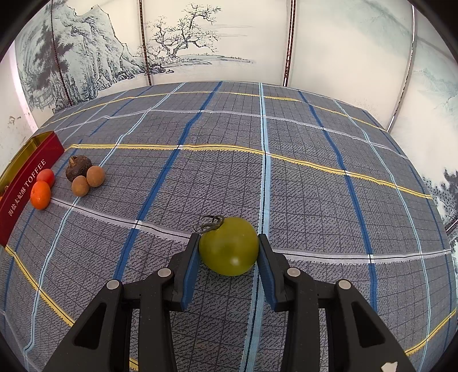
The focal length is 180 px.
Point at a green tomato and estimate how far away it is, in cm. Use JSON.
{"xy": [228, 246], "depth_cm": 9.5}
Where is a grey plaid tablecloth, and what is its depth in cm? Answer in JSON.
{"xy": [286, 177], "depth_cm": 17.0}
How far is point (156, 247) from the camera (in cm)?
12.3
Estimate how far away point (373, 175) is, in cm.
17.9
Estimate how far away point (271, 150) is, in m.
0.199
